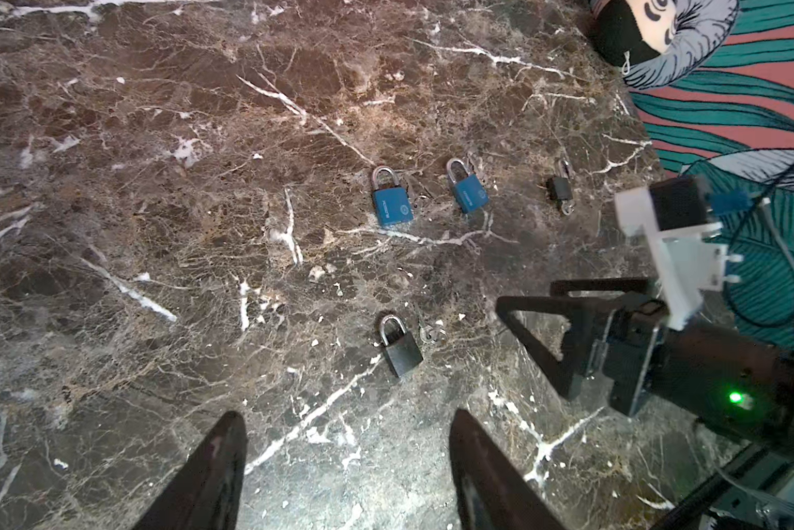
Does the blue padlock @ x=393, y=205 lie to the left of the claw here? No
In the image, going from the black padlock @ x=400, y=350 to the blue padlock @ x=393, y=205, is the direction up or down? Up
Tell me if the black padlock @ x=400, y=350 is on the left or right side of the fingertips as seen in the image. Right
